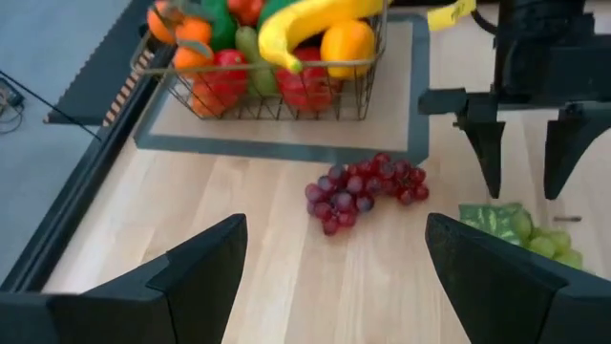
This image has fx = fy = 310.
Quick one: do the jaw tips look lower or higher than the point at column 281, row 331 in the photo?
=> Higher.
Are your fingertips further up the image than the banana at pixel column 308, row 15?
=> No.
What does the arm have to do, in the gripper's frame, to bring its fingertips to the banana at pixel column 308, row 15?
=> Left by 1.0 cm, up by 10.2 cm and forward by 26.3 cm.
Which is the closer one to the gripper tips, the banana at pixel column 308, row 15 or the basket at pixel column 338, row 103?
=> The banana.
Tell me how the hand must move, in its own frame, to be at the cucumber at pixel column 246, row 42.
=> Left by 8.8 cm, up by 8.0 cm and forward by 32.4 cm.
